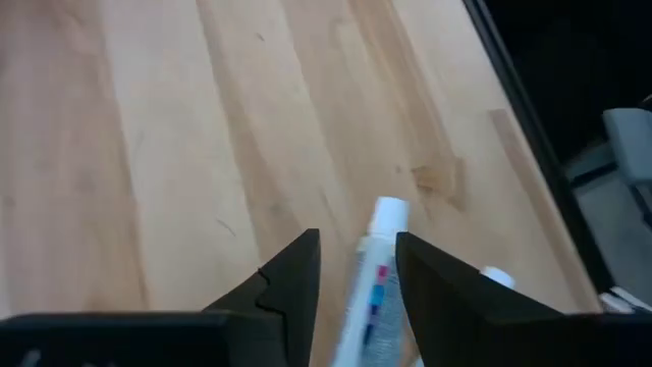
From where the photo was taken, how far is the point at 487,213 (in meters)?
0.189

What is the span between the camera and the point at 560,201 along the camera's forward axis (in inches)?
8.18

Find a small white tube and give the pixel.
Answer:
(373, 281)

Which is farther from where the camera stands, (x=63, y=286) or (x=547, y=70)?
(x=547, y=70)

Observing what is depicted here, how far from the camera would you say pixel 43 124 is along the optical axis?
13.1 centimetres

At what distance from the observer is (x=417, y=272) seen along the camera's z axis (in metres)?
0.086

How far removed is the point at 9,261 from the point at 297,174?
0.368 ft

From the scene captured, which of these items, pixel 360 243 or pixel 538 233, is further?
pixel 538 233

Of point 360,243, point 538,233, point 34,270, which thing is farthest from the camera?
point 538,233

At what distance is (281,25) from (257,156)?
0.261ft

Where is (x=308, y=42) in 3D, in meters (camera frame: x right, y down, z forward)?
(-0.012, -0.081, 0.184)

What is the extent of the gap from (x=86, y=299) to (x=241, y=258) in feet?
0.187

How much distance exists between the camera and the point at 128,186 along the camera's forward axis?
13.5cm

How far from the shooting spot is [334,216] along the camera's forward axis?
159 mm

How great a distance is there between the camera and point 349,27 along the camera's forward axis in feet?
0.646

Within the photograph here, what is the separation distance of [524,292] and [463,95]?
12.2 cm

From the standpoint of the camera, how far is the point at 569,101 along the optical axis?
0.243 m

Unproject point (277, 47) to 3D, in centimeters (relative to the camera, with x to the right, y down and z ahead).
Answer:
(-2.7, -7.5, 17.7)
